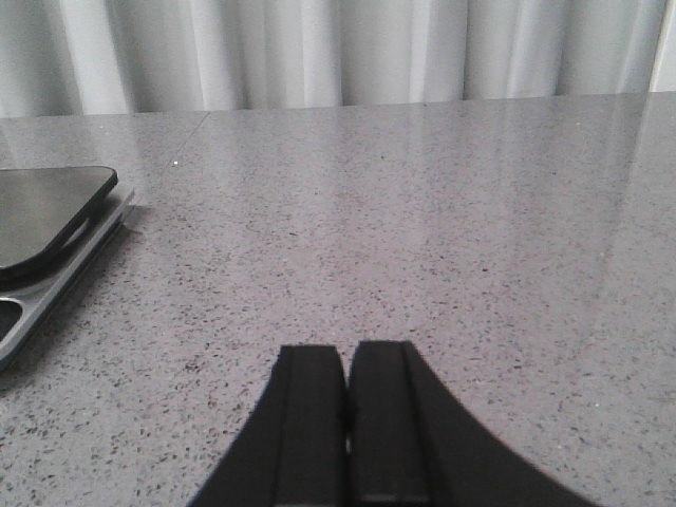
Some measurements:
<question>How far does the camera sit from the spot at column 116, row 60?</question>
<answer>Around 25.0 inches.</answer>
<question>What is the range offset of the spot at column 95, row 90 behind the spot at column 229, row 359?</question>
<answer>Around 16.6 inches.</answer>
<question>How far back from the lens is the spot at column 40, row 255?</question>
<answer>Around 10.4 inches.</answer>
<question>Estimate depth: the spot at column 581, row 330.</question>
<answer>Around 9.7 inches.</answer>
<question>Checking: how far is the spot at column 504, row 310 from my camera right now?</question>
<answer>Around 10.4 inches.</answer>
